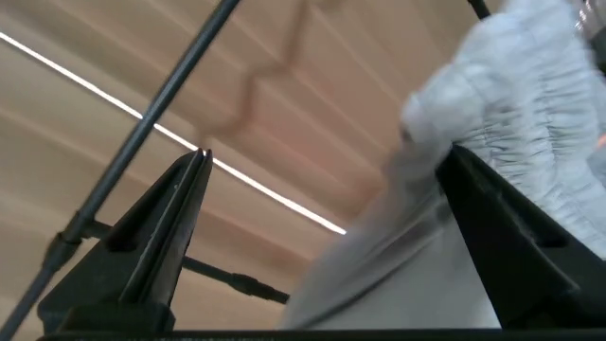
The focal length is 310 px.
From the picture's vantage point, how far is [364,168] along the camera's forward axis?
688 mm

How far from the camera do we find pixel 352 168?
2.233 ft

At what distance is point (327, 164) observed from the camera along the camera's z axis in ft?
2.227
